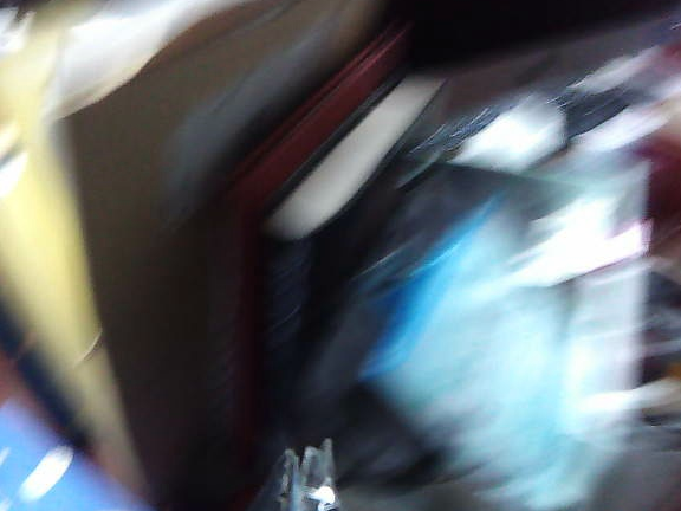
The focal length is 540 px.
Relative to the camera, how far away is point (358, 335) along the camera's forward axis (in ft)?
0.77

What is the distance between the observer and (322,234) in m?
0.20

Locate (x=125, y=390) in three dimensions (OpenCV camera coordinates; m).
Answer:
(-0.091, 0.057, 0.229)

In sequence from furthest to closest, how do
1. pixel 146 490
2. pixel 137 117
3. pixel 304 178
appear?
pixel 146 490
pixel 304 178
pixel 137 117

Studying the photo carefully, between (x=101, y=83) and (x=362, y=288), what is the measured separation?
0.13 m

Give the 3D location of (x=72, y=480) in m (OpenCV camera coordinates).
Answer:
(-0.177, 0.149, 0.360)

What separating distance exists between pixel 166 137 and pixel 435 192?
0.14 meters

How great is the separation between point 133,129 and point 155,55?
0.87 inches

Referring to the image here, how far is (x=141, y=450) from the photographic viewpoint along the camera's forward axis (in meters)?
0.27

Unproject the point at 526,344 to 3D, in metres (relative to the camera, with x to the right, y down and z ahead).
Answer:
(0.072, 0.034, 0.207)

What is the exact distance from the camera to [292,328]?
241 mm

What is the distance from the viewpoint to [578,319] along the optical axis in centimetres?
21.8

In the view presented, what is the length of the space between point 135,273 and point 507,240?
14.4cm

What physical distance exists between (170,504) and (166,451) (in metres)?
0.07

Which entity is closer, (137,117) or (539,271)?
(137,117)

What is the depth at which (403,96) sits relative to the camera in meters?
0.28

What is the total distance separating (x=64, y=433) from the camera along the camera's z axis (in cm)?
38.1

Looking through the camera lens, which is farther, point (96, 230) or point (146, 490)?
point (146, 490)

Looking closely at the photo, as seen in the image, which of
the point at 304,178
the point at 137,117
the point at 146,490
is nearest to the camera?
the point at 137,117

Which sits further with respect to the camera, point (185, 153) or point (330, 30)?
point (330, 30)

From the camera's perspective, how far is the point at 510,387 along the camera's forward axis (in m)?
0.21

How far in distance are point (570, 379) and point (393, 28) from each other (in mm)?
199

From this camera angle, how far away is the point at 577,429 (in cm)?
20.8
